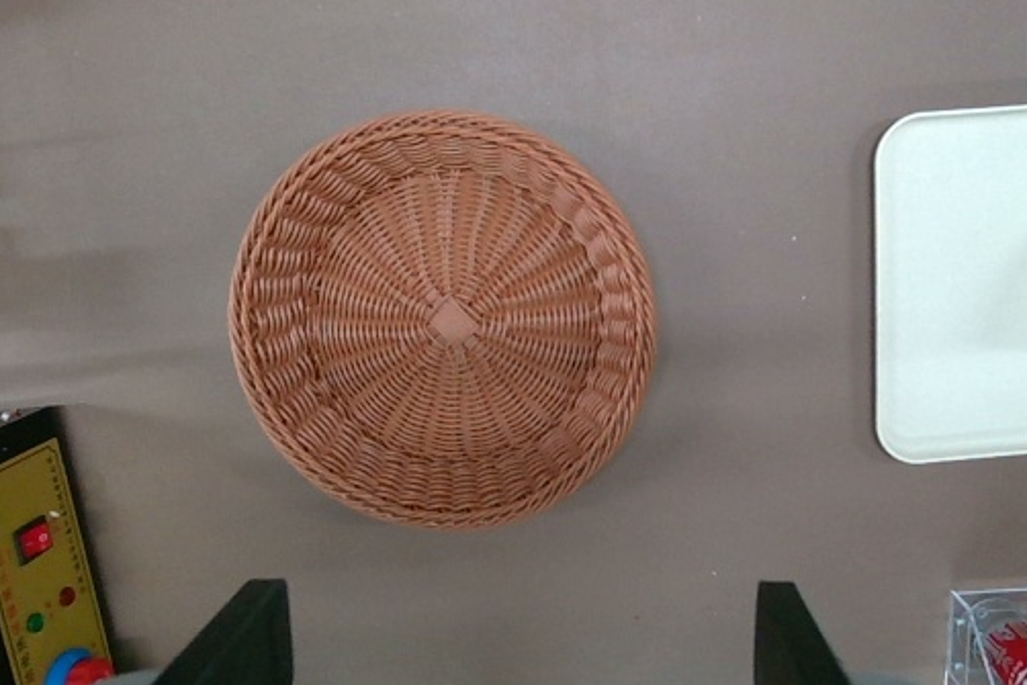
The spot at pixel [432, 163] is 1.8 cm above the tabletop.
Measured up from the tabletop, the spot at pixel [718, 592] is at 0.0 cm.
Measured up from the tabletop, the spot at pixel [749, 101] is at 0.0 cm.
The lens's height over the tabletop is 59.1 cm.
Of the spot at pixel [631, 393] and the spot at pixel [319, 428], the spot at pixel [319, 428] is lower.
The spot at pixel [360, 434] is 1.7 cm above the tabletop.
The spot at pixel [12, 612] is 9.9 cm above the tabletop.
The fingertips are 44.1 cm off the tabletop.
